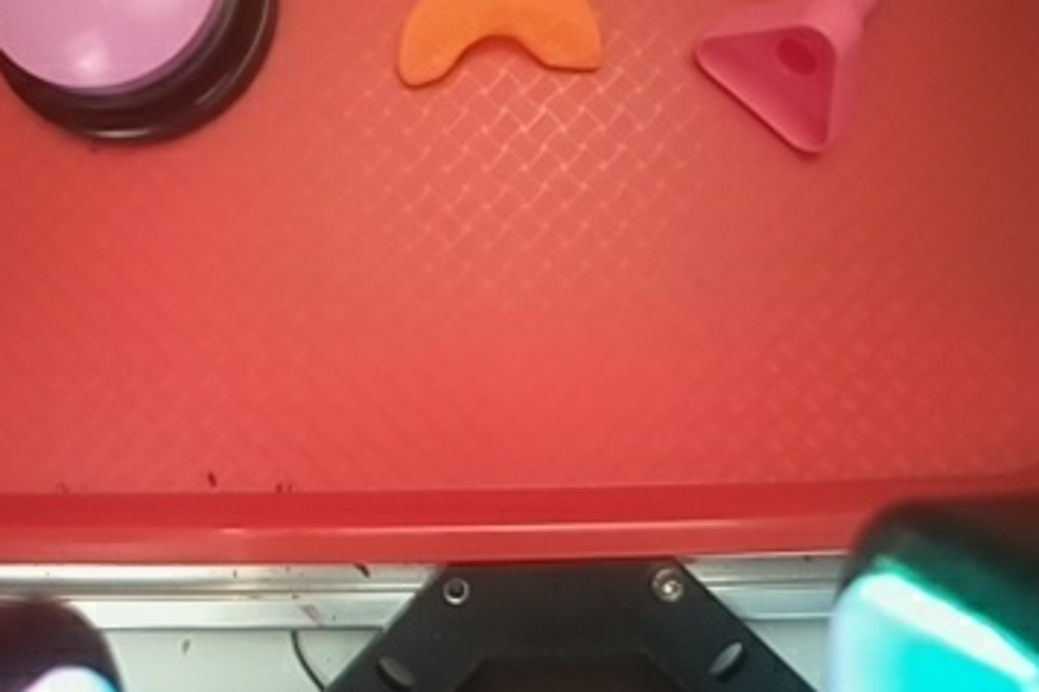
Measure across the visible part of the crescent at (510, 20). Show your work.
True span ≈ 5.7 cm
Edges: (403, 30), (598, 13)
Apparent span = sqrt((598 - 403)^2 + (30 - 13)^2) = 196 px
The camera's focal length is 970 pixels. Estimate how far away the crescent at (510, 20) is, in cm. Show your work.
Distance from the camera = focal length * true span / apparent span = 970 * 5.7 / 196 = 28.2 cm
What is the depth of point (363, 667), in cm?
26.8
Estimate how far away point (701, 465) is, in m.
0.288
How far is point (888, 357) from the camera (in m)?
0.292
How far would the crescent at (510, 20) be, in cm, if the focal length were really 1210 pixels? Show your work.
Distance from the camera = focal length * true span / apparent span = 1210 * 5.7 / 196 = 35.2 cm
